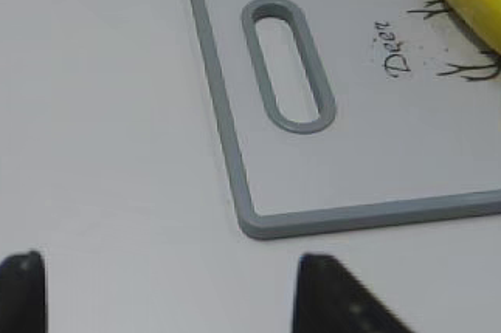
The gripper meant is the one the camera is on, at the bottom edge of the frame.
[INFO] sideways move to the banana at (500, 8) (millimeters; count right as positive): +186
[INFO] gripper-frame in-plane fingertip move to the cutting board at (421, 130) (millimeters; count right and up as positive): +141, -84
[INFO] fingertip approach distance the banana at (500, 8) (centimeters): 31.2
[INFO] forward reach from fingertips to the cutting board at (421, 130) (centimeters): 28.1
